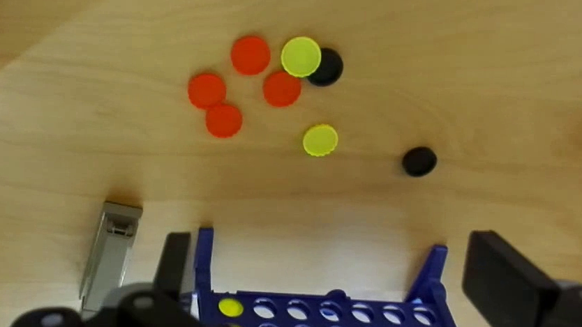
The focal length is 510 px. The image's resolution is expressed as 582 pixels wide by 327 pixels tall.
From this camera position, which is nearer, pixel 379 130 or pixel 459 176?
pixel 379 130

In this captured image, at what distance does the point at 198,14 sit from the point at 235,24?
30 mm

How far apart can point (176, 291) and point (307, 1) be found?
32.0 centimetres

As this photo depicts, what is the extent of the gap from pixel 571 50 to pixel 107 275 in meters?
0.457

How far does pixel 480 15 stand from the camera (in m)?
0.433

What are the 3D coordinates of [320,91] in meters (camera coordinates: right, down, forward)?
(0.024, -0.061, 0.447)

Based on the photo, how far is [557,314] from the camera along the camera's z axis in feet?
0.363

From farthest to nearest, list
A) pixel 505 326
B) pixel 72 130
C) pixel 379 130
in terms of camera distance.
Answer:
pixel 379 130
pixel 72 130
pixel 505 326

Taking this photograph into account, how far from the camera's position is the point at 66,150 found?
43.6cm

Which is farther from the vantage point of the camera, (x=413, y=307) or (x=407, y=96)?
(x=413, y=307)

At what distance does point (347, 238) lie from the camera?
0.556 meters

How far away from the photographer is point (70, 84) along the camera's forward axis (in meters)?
0.402

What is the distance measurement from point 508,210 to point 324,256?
0.199 metres

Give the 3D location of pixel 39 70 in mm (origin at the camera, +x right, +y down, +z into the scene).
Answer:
(-199, -74, 390)

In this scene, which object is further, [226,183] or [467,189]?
[467,189]

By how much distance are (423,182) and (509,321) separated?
393 mm

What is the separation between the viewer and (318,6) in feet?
1.323

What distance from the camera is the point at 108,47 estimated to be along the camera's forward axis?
1.281 feet

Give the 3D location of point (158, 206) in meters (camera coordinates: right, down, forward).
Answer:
(-0.130, 0.042, 0.489)

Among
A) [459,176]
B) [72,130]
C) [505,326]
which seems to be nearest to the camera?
[505,326]

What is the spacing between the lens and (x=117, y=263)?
467 millimetres

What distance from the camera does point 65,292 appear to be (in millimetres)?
535
